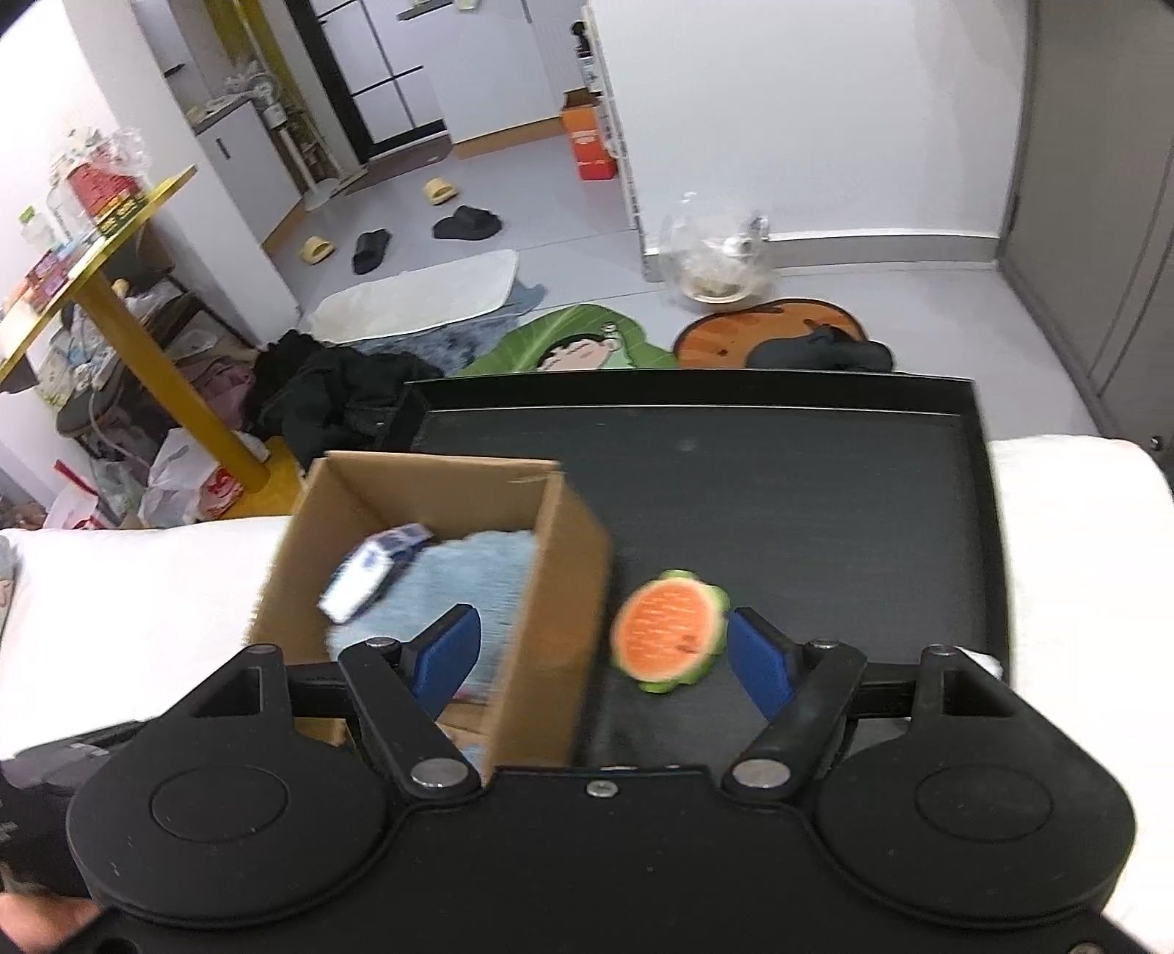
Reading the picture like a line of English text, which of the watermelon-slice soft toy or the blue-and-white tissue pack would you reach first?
the blue-and-white tissue pack
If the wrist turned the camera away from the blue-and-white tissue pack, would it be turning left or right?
right
